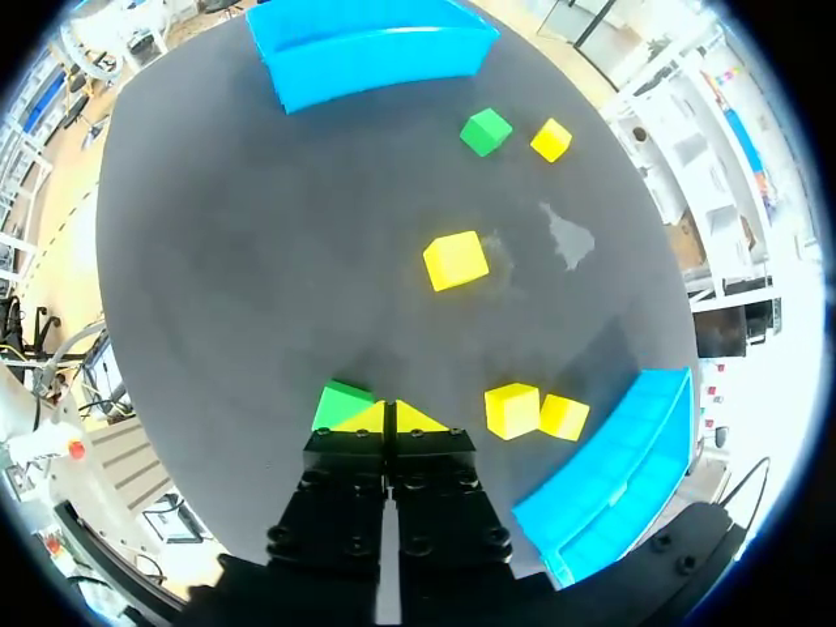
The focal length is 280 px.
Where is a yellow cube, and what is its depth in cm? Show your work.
Position in the image: (453, 257)
Endpoints: (448, 237), (462, 282)
Size in the image = sqrt((462 - 448)^2 + (282 - 237)^2) = 47 px
Physical size: about 2.9 cm
Distance = focal length * physical size / size in the image = 280 * 2.9 / 47 = 17.3 cm
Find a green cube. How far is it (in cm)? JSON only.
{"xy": [486, 129], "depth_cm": 18.7}
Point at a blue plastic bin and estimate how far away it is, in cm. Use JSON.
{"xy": [572, 506], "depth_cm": 14.2}
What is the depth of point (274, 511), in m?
0.156
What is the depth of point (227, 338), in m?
0.169
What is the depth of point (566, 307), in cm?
20.4
